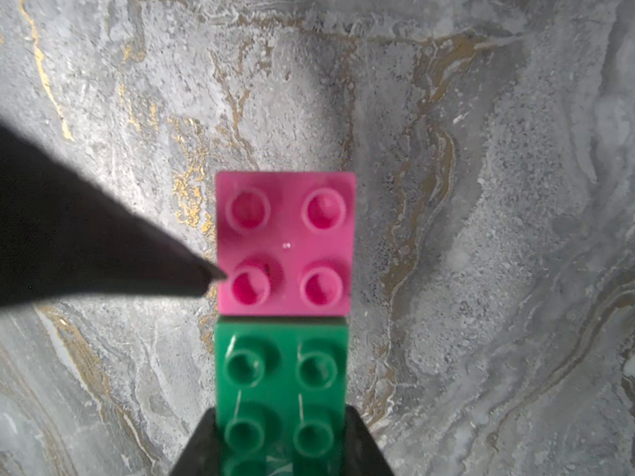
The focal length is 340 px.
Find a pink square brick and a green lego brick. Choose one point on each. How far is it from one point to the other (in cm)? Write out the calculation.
Pink square brick: pixel (286, 215), depth ≈ 7.9 cm
Green lego brick: pixel (279, 360), depth ≈ 8.0 cm
Gap across the image ≈ 3.2 cm
Depth gap = 8.0 − 7.9 = 0.1 cm
Distance = √(gap across the image² + depth gap²) = √(3.2² + 0.1²) = 3.2 cm
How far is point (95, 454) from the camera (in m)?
0.205
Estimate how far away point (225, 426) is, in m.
0.081
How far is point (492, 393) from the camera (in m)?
0.202
